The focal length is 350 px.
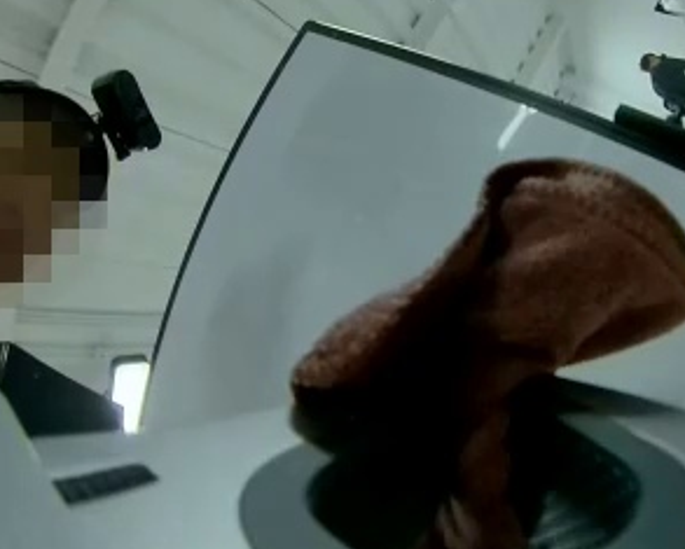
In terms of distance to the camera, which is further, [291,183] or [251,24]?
[251,24]

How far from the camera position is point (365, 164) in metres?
0.470

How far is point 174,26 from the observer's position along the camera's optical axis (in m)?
1.360

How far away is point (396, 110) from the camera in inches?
17.29

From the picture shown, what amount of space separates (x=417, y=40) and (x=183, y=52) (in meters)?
1.487

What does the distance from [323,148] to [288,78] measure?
18.5 centimetres

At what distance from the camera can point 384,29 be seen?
1.953m

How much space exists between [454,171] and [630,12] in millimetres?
3801

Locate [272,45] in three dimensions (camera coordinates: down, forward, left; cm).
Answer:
(-113.9, 166.6, 43.4)

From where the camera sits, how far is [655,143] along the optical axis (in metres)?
0.239

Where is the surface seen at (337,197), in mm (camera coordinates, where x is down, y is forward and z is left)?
(-106, 501, 9)

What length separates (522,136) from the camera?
1.074ft

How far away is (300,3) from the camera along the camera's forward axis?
5.183ft

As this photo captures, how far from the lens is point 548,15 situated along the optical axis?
2.871 metres

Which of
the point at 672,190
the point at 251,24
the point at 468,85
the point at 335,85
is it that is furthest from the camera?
the point at 251,24

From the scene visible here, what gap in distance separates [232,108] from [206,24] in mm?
446

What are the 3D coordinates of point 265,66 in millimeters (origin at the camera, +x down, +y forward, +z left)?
(-1046, 1727, 464)

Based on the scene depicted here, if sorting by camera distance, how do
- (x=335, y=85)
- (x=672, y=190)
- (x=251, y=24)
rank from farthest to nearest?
1. (x=251, y=24)
2. (x=335, y=85)
3. (x=672, y=190)

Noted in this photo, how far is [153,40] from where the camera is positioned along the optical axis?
4.435 ft

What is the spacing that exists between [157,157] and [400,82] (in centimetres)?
164.5

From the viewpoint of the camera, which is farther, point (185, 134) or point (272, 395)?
point (185, 134)

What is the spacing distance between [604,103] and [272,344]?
17.911ft

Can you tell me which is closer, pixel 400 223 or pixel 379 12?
pixel 400 223
